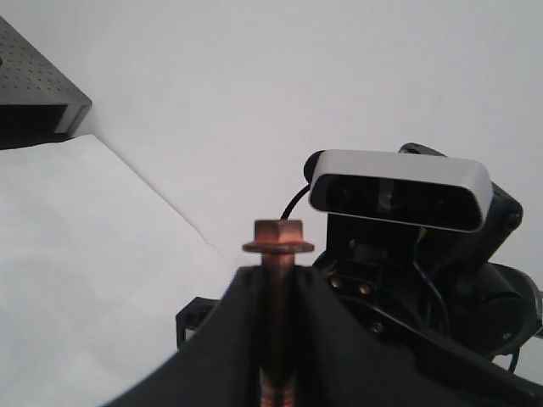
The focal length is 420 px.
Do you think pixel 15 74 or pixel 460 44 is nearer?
pixel 460 44

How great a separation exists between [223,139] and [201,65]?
135mm

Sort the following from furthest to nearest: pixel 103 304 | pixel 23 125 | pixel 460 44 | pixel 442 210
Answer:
pixel 23 125, pixel 460 44, pixel 103 304, pixel 442 210

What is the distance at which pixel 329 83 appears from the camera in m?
0.686

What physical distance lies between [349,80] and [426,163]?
0.536 m

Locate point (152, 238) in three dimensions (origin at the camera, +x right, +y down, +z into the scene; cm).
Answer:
(-20.3, 9.0, 71.3)

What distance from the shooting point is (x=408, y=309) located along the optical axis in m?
0.174

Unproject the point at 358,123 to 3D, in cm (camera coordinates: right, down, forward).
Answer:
(14.1, -10.2, 68.5)

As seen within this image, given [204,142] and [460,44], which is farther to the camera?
[204,142]

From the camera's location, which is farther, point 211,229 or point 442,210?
point 211,229

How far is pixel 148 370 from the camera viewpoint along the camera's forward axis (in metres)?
0.515

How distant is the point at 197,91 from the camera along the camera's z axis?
75.9cm

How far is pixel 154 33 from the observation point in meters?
0.761

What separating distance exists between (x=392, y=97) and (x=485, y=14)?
0.543ft

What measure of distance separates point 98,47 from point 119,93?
92 millimetres

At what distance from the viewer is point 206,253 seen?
2.572 ft

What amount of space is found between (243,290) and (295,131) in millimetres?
633

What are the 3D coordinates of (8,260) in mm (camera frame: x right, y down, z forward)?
(-313, 90, 503)

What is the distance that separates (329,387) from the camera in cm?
6.3

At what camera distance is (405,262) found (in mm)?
186

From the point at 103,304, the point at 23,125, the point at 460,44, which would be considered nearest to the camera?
the point at 103,304

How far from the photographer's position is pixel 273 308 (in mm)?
107

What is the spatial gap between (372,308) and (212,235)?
2.145 ft
